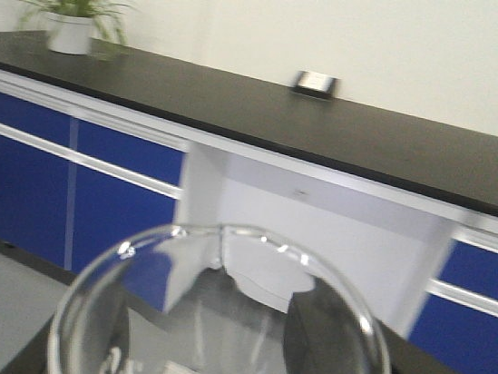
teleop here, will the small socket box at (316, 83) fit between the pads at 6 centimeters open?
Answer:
No
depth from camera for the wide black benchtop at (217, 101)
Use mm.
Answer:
I'd say 1375 millimeters.
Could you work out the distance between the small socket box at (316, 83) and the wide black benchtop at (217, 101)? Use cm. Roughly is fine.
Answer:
Roughly 48 centimeters in a straight line.
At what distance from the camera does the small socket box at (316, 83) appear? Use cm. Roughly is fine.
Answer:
Roughly 165 centimeters.
